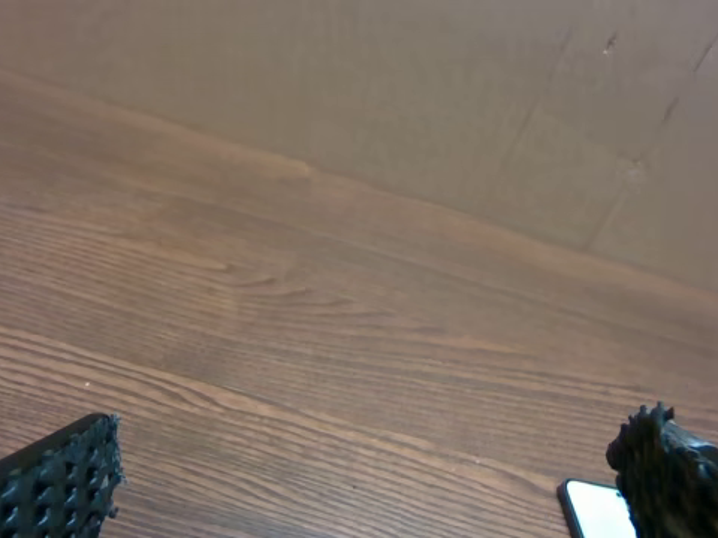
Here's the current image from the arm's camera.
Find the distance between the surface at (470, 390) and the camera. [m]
Roughly 0.349 meters.
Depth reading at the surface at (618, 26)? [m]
Roughly 0.503 meters.
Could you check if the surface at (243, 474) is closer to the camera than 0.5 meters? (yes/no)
Yes.
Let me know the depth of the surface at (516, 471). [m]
Roughly 0.301 meters.
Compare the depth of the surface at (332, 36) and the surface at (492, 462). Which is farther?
The surface at (332, 36).
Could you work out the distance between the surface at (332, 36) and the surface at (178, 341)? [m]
Roughly 0.380 meters.
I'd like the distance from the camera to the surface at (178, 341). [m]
Roughly 0.306 meters.
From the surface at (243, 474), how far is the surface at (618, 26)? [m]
Roughly 0.550 meters.
